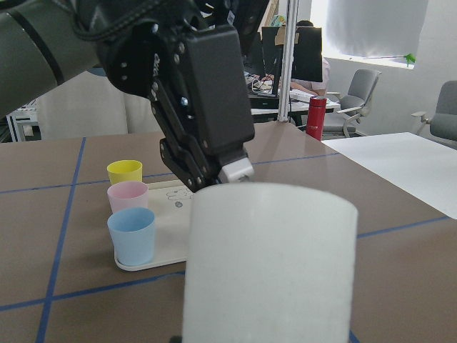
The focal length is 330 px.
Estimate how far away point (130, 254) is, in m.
0.537
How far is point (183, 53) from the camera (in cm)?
20.2
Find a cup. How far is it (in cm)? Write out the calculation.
Pixel: (131, 225)
Opposite edges: (128, 208), (143, 264)
Size in pixels = sqrt((143 - 128)**2 + (264 - 208)**2) = 58 px
True size ~ 9.7 cm
Distance from the camera = focal length * true size / size in pixels = 330 * 9.7 / 58 = 55.2 cm
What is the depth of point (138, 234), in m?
0.520
